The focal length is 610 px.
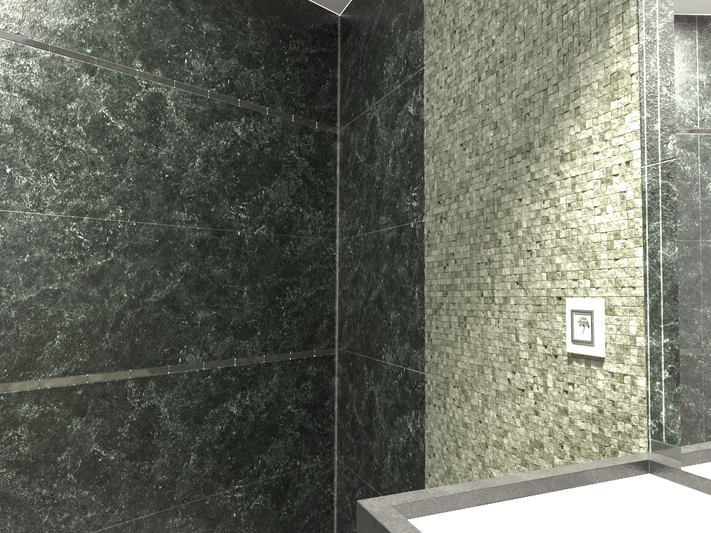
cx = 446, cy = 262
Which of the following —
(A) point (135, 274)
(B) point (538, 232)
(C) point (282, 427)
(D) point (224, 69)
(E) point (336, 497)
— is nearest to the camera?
(B) point (538, 232)

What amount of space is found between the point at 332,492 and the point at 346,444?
0.30 m

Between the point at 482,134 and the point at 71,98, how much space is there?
1442mm

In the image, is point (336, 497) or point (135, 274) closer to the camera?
point (135, 274)

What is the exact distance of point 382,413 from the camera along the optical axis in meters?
2.51

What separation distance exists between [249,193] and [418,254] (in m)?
0.93

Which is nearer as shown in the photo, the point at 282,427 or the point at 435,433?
the point at 435,433

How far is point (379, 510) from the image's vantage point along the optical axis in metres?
0.89

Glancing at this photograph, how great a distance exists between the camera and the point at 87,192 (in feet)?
6.99

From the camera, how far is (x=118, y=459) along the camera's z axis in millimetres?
2193

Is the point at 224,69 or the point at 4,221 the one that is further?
the point at 224,69

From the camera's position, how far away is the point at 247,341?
2650mm

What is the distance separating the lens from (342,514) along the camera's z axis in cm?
294

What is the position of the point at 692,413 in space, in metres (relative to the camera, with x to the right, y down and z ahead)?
(0.44, 0.27, 1.08)

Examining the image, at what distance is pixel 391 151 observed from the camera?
2.48m

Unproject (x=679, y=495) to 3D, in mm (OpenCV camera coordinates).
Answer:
(398, 400, 1037)

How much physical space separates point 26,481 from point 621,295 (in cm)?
196

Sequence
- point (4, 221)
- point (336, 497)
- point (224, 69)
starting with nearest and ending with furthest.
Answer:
1. point (4, 221)
2. point (224, 69)
3. point (336, 497)

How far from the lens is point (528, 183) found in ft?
5.30

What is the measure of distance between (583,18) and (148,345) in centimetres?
191

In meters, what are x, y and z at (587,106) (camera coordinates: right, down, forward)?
(0.33, -0.36, 1.41)

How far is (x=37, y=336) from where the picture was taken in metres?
2.00

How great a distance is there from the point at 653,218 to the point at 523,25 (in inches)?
28.6
